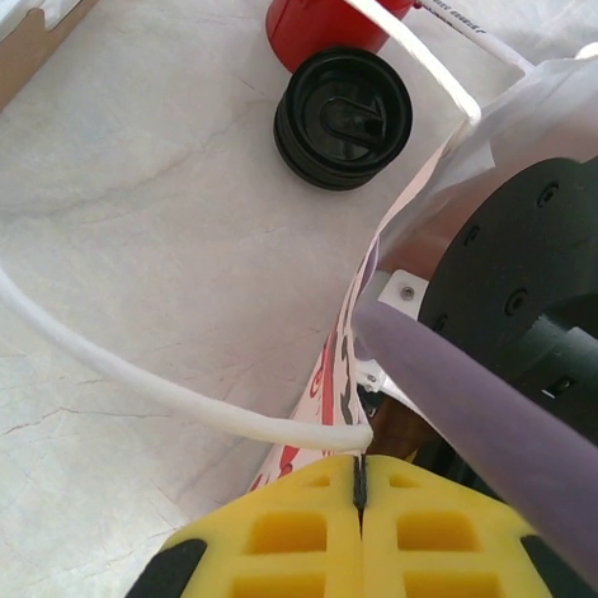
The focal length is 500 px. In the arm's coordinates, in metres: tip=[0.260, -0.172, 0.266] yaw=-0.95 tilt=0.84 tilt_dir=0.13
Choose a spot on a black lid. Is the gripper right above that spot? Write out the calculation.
Black lid: pixel (343, 121)
Spot straight below the gripper: (171, 447)
Gap right in the picture ~ 0.092 m
Gap up in the picture ~ 0.223 m
Picture right, in the arm's axes = (cos(yaw), sin(yaw)) = (cos(-0.95), sin(-0.95)) = (0.582, -0.813)
Picture up, in the arm's axes = (-sin(yaw), cos(yaw)) = (0.813, 0.582)
Move = gap right * picture right + gap up * picture up = 0.092 * (0.582, -0.813) + 0.223 * (0.813, 0.582) = (0.235, 0.055) m
Goal = tip + move = (0.260, -0.172) + (0.235, 0.055) = (0.495, -0.117) m
Distance to move = sqrt(0.235**2 + 0.055**2) = 0.241 m
Lined up (within 0.02 m)? 0.241 >= 0.02, so no
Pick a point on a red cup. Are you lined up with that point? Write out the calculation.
Red cup: pixel (309, 20)
Spot straight below the gripper: (171, 447)
Gap right in the picture ~ 0.058 m
Gap up in the picture ~ 0.284 m
Picture right, in the arm's axes = (cos(yaw), sin(yaw)) = (cos(-0.95), sin(-0.95)) = (0.582, -0.813)
Picture up, in the arm's axes = (-sin(yaw), cos(yaw)) = (0.813, 0.582)
Move = gap right * picture right + gap up * picture up = 0.058 * (0.582, -0.813) + 0.284 * (0.813, 0.582) = (0.265, 0.118) m
Goal = tip + move = (0.260, -0.172) + (0.265, 0.118) = (0.525, -0.054) m
Distance to move = sqrt(0.265**2 + 0.118**2) = 0.290 m
Lined up (within 0.02 m)? 0.290 >= 0.02, so no
